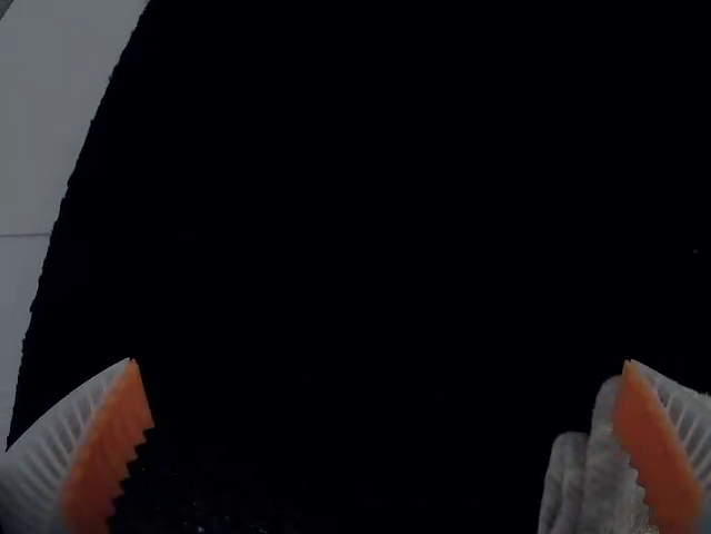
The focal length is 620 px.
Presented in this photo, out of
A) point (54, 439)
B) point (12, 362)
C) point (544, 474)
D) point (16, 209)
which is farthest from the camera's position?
point (16, 209)

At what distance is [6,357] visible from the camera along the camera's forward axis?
0.275 m

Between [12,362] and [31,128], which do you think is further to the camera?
[31,128]

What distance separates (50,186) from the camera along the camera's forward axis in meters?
0.319

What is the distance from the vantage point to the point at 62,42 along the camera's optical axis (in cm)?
38.0

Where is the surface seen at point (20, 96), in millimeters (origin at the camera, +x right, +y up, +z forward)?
(-278, 137, 361)

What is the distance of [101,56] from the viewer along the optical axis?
0.363 metres

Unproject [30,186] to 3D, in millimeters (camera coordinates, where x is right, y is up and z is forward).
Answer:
(-227, 58, 321)

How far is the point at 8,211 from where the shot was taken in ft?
1.035

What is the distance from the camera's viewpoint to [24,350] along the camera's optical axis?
25.9cm

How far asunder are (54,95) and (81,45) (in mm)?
50

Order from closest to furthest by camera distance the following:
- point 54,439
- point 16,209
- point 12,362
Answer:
point 54,439
point 12,362
point 16,209

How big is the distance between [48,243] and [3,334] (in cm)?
6.1

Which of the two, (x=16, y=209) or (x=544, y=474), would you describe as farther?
(x=16, y=209)

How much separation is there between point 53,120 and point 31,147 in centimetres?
2.4

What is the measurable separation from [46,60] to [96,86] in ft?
0.273

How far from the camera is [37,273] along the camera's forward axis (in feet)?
0.966

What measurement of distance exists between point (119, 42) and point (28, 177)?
0.118m

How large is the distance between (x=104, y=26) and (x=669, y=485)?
452 millimetres

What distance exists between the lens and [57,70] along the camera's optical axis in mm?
366

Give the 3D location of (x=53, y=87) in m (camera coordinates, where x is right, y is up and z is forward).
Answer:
(-0.241, 0.137, 0.358)

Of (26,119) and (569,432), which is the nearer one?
(569,432)

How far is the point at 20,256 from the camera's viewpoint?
301 mm
